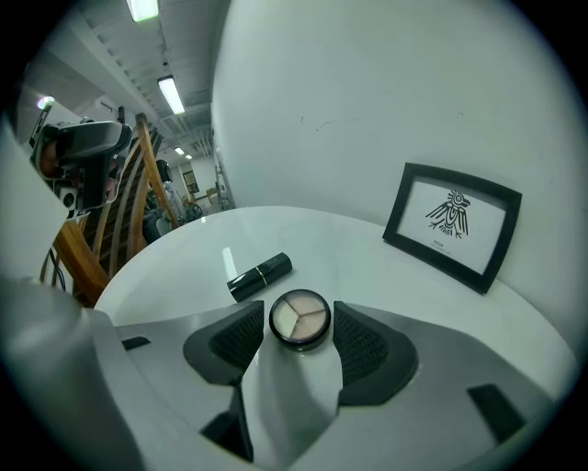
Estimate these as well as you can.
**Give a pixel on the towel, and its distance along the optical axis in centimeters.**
No towel in view, so I can't say.

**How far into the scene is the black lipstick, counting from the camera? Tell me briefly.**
That's 14.2 cm.

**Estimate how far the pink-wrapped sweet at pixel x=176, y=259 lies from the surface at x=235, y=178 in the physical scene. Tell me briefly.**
I'd need a view that shows the pink-wrapped sweet, and this one doesn't.

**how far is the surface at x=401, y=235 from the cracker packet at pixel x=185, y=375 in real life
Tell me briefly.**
This image doesn't seem to have a cracker packet in it.

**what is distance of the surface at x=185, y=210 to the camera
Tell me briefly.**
It's roughly 278.3 cm from the lens.

